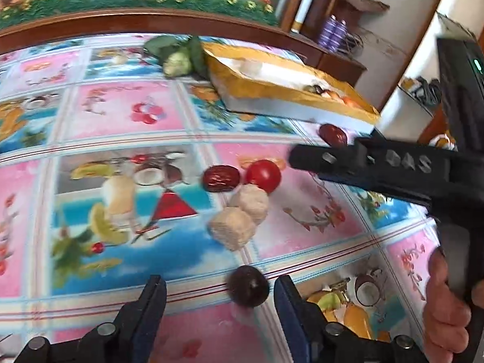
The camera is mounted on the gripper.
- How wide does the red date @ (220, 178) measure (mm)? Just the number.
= 23
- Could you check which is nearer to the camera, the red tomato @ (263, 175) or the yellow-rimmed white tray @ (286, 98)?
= red tomato
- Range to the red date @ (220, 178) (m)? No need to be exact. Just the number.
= 0.19
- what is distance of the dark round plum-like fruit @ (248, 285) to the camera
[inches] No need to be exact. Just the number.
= 6
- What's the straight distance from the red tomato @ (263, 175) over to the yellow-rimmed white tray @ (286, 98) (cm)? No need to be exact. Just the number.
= 15
